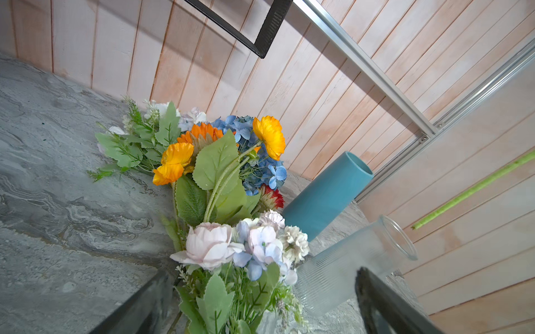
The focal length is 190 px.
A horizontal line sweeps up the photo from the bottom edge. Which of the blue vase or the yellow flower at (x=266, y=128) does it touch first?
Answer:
the blue vase
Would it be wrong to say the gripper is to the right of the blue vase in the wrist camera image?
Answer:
yes
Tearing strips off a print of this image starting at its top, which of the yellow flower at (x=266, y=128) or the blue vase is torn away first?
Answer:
the yellow flower
